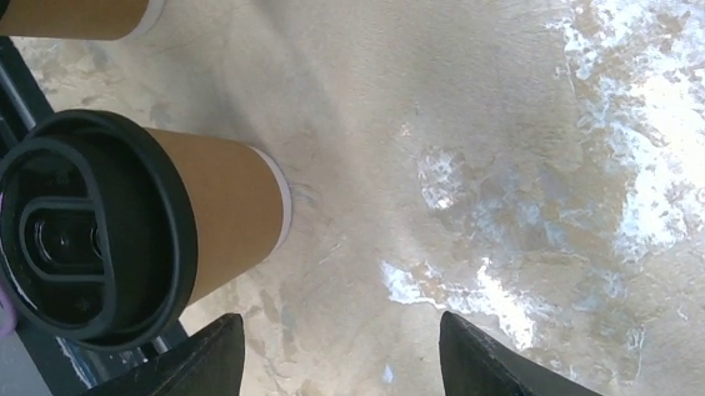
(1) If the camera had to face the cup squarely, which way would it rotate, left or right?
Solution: left
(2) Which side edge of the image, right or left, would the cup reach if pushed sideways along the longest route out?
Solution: right
